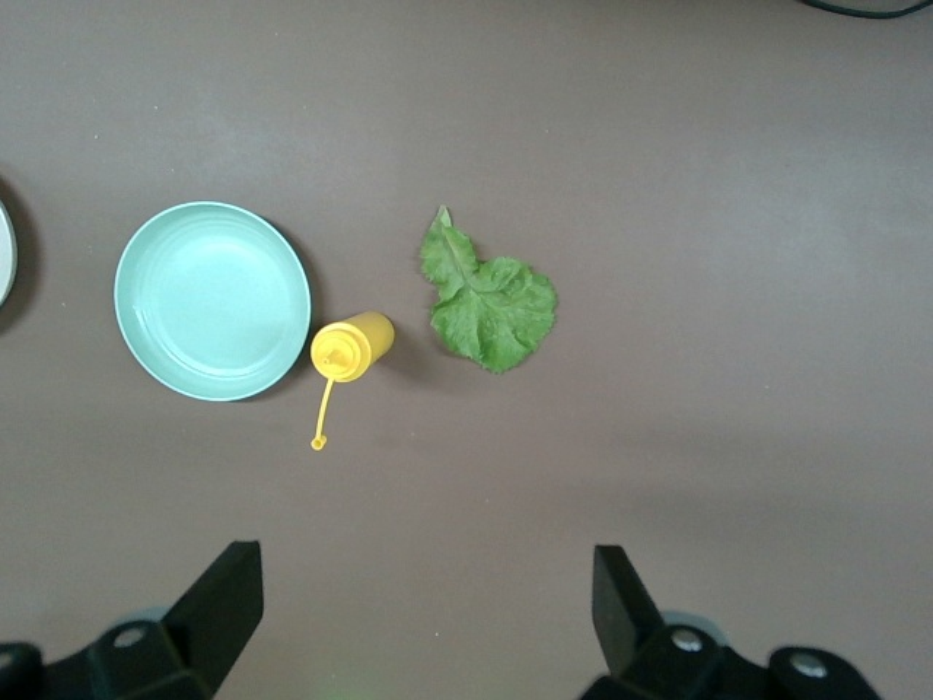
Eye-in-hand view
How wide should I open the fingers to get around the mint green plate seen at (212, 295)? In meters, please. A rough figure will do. 0.20 meters or so.
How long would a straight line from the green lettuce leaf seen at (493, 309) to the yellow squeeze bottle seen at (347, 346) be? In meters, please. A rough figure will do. roughly 0.18 meters
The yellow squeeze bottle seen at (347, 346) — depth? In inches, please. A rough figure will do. Around 17 inches.
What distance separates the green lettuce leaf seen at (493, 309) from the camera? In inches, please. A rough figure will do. Roughly 22 inches.
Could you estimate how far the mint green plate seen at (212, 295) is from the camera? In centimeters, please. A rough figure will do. Approximately 58 centimeters.
